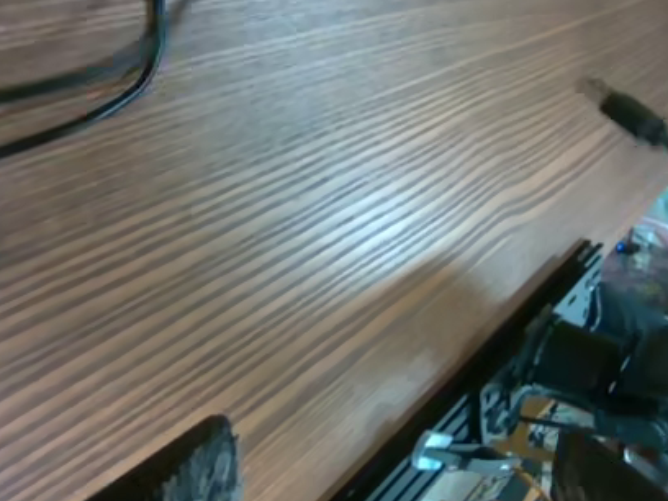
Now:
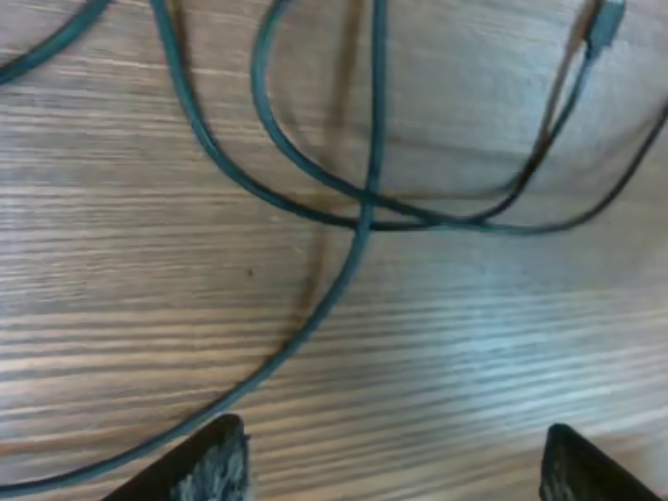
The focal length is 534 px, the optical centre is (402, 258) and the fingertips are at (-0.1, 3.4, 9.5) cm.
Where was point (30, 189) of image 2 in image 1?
out of view
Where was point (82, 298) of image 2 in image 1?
out of view
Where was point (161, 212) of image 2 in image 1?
out of view
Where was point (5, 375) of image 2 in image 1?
out of view
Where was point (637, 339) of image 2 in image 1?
[403, 167]
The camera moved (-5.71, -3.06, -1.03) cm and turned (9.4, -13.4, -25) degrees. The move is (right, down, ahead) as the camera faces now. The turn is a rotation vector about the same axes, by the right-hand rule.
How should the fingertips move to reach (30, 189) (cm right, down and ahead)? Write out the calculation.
Match in image 1: out of view, so can't triangulate
Depth by eye ~ 14.1 cm
Right of the camera ~ -10.0 cm
Down from the camera ~ -1.9 cm
Offset = (right, down, depth) - fingertips = (-10.0, -1.9, 14.1) - (-0.1, 3.4, 9.5) = (-9.9, -5.3, 4.6) cm
Would closing now pinch that exact spot? no
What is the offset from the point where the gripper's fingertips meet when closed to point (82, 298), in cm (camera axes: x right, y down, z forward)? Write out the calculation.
Match in image 1: out of view, so can't triangulate
Depth by eye ~ 15.9 cm
Right of the camera = (x - centre x) * depth / focal length = (82 - 402) * 15.9 / 534 = -9.5 cm
Down from the camera = (y - centre y) * depth / focal length = (298 - 258) * 15.9 / 534 = 1.2 cm
Offset = (right, down, depth) - fingertips = (-9.5, 1.2, 15.9) - (-0.1, 3.4, 9.5) = (-9.4, -2.2, 6.4) cm
Would closing now pinch that exact spot? no
